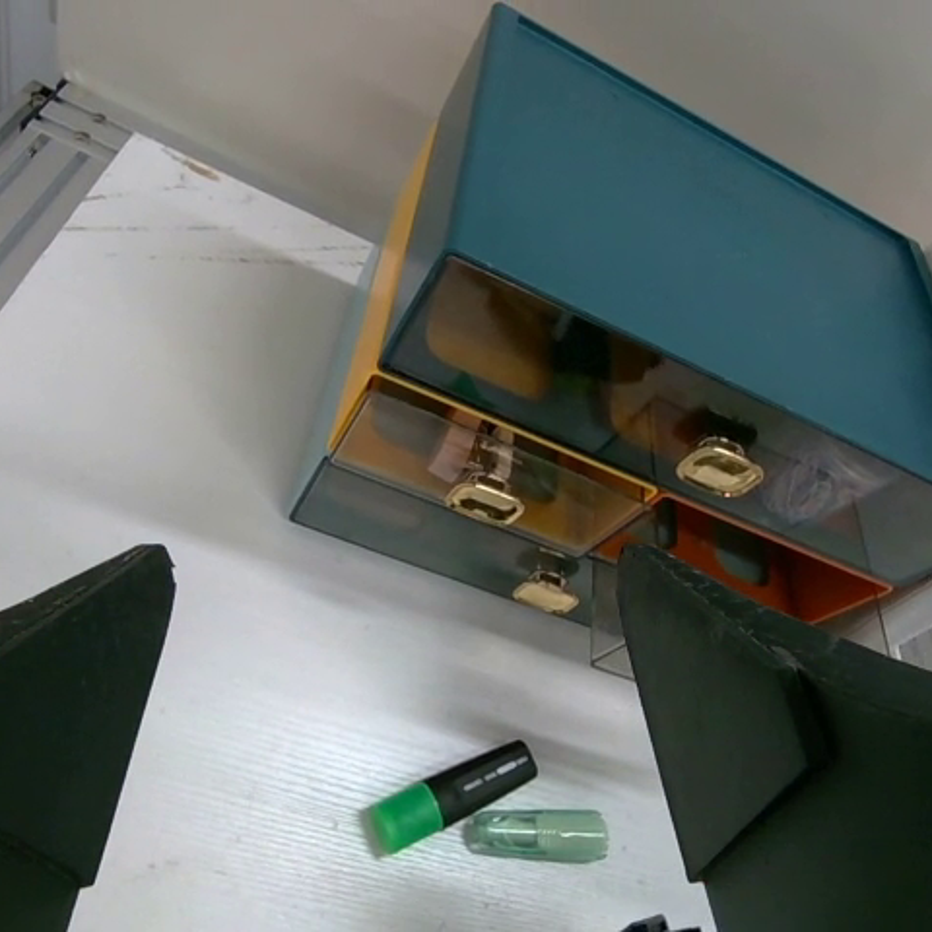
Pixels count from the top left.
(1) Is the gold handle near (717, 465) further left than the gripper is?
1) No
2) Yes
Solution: 1
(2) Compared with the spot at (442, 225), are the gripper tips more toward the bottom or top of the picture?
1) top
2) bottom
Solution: 2
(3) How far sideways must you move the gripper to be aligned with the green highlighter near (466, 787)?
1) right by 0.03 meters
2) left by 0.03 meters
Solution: 1
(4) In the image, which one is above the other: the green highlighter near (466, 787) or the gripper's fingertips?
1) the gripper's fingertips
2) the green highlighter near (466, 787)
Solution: 1
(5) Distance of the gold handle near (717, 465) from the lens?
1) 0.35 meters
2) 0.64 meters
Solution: 1
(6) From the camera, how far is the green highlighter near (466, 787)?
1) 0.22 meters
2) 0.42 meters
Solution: 2
